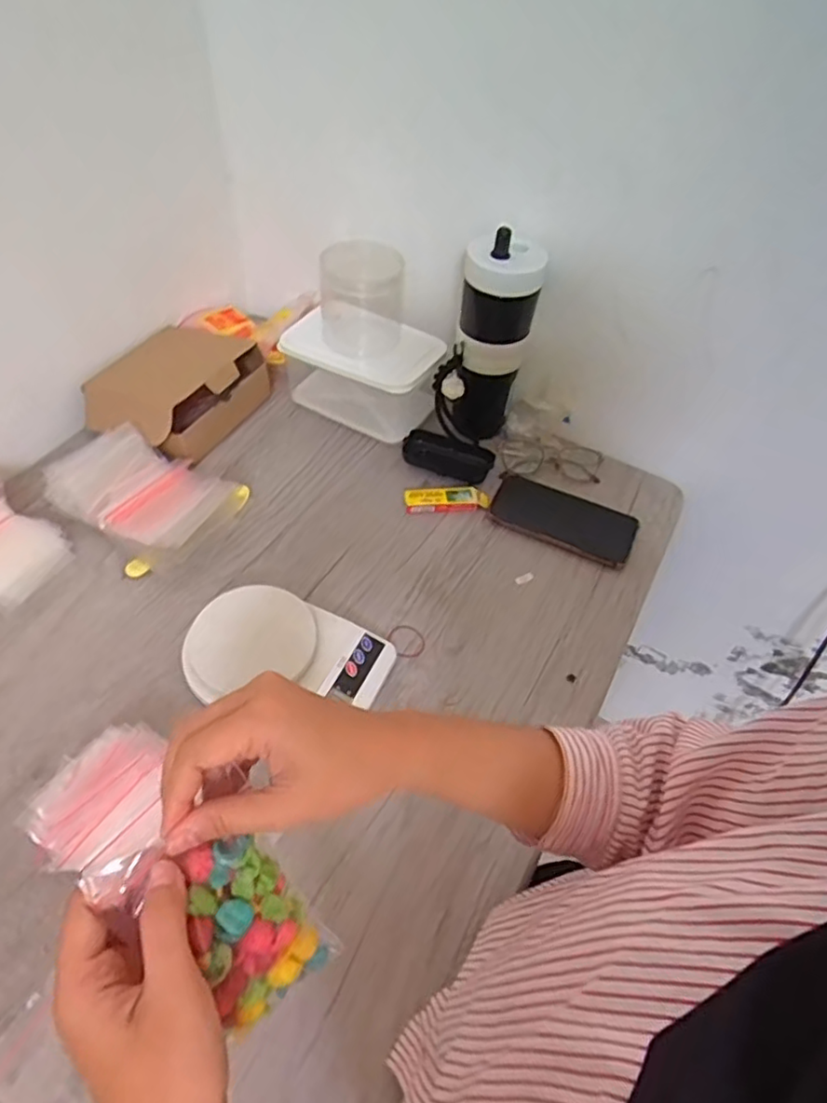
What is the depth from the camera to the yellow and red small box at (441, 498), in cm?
73.6
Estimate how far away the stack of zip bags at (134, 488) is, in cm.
68.9
